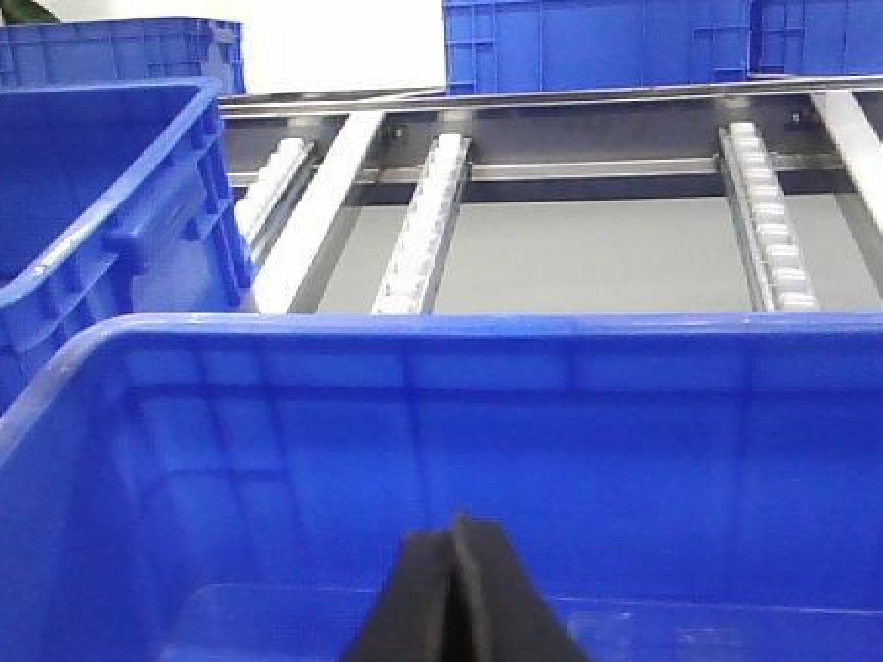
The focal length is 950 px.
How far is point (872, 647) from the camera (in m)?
0.419
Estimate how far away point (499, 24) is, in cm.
122.7
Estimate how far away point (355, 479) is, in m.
0.430
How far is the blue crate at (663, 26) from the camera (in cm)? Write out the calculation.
Actual size ≈ 37.8 cm
Edge pixels: (447, 41), (749, 21)
Size in pixels = √((749 − 447)² + (41 − 21)²) = 303 px
Depth = focal length × actual size ÷ size in pixels = 950 × 37.8 ÷ 303 = 118.5 cm
